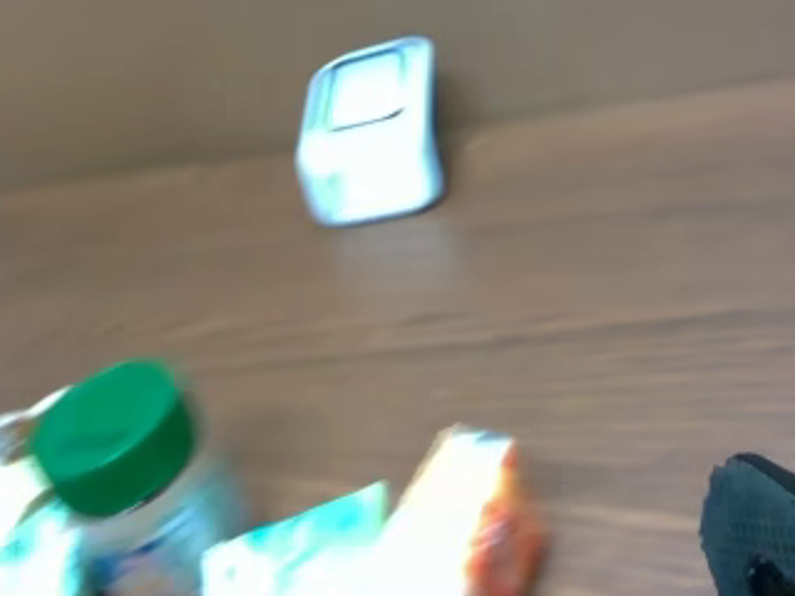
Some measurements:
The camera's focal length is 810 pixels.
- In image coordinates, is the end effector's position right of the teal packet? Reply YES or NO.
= YES
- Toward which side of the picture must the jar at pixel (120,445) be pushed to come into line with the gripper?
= right
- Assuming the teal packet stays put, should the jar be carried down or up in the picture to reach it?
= down
